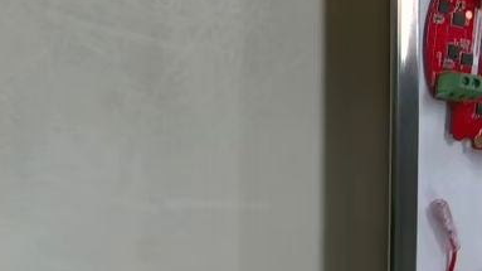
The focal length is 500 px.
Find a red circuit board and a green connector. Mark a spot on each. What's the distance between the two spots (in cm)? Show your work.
Red circuit board: at (456, 18), depth: about 20.8 cm
Green connector: at (446, 85), depth: about 20.5 cm
Gap in the image plane: about 2.9 cm
Depth gap = 20.8 - 20.5 = 0.3 cm
Straight-line distance = sqrt(gap in the image plane^2 + depth gap^2) = sqrt(2.9^2 + 0.3^2) = 2.9 cm
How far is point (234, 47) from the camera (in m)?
0.164
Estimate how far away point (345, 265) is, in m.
0.192
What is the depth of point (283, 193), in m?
0.177
